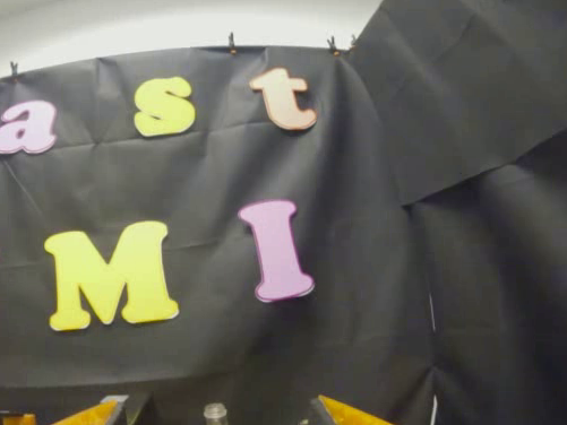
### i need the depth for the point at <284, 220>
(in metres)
1.025 metres

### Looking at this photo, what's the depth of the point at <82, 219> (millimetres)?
891 millimetres

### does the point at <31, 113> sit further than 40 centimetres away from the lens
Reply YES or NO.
YES

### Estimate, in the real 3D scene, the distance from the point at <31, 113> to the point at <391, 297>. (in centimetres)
129.2 centimetres

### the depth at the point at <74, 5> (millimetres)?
1280 millimetres

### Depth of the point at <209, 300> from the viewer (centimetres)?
91.0 centimetres

